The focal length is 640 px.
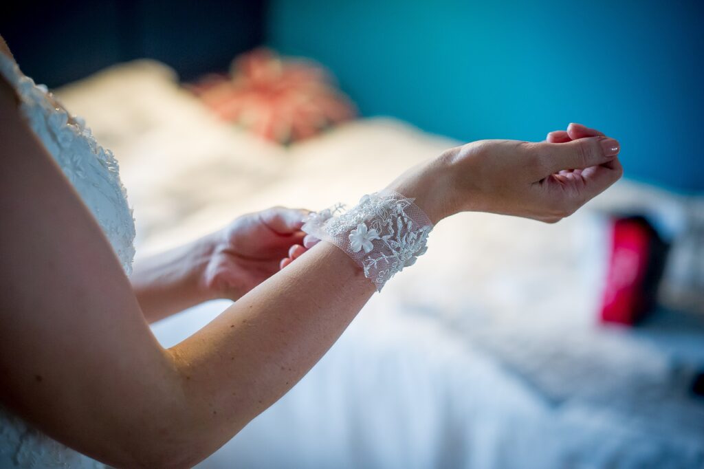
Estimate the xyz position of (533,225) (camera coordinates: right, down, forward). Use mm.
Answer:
(522, -27, 1833)

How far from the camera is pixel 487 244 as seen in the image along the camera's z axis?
1717mm

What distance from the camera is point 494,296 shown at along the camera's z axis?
4.83 feet

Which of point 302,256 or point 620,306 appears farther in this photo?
point 620,306

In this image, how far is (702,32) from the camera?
189 centimetres

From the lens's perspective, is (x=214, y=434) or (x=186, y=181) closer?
(x=214, y=434)

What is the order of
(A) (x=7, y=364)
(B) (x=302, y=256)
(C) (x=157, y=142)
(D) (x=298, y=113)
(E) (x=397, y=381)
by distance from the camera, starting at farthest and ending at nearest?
1. (D) (x=298, y=113)
2. (C) (x=157, y=142)
3. (E) (x=397, y=381)
4. (B) (x=302, y=256)
5. (A) (x=7, y=364)

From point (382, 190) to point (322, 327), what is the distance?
178mm

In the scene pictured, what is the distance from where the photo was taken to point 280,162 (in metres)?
2.26

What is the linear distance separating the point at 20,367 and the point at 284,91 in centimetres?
216

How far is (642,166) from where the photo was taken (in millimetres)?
2088

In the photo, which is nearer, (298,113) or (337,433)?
(337,433)

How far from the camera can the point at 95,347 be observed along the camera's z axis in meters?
0.50

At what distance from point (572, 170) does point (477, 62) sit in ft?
5.59

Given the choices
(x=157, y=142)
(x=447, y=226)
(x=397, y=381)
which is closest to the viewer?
(x=397, y=381)

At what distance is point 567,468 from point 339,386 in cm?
48

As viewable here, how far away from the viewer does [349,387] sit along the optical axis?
134 cm

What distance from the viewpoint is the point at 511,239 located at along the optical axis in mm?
1745

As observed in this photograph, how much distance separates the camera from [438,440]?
1240mm

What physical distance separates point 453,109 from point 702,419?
159 centimetres

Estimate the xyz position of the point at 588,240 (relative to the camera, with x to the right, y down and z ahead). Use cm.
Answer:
(60, 1, 162)

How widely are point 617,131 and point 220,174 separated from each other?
4.21 feet

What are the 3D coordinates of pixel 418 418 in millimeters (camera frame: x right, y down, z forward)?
(132, 365, 1268)
